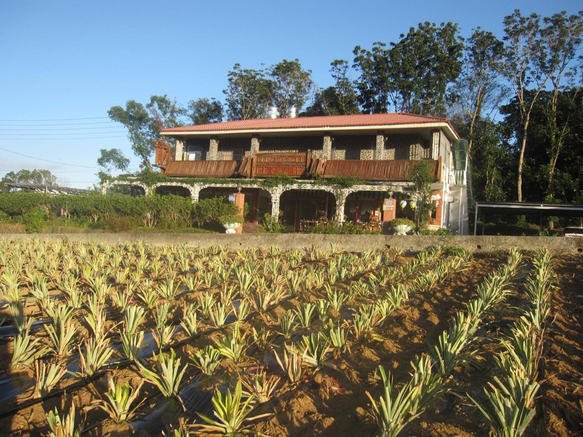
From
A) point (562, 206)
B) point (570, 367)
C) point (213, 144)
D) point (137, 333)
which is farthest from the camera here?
point (213, 144)

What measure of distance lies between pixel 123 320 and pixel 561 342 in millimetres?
4735

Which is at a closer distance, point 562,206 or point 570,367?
point 570,367

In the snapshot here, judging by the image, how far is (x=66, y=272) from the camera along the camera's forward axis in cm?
805

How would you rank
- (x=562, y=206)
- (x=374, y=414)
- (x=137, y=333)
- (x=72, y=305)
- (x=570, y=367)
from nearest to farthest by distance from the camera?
1. (x=374, y=414)
2. (x=570, y=367)
3. (x=137, y=333)
4. (x=72, y=305)
5. (x=562, y=206)

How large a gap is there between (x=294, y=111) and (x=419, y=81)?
892cm

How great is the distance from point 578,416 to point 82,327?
185 inches

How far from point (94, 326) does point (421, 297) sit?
4.35 metres

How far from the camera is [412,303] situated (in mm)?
6312

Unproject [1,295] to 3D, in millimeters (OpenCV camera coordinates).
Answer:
(-4183, 1112, 6684)

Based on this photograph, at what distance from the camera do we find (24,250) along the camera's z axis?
36.4 feet

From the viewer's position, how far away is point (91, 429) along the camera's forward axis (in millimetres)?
3129

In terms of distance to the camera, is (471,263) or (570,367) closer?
(570,367)

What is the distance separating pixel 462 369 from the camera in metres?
4.03

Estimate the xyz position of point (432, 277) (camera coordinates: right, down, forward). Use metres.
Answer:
(2.26, 0.95, 7.42)

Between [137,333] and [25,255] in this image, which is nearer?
[137,333]

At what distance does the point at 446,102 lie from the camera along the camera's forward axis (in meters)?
33.8

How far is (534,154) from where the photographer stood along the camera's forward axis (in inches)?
1171

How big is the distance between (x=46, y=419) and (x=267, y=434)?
162cm

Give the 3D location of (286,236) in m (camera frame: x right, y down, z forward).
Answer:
(-0.15, 0.54, 13.68)

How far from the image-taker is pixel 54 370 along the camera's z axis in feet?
11.9

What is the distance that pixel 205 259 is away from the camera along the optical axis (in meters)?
10.7

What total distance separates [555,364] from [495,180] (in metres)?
27.6
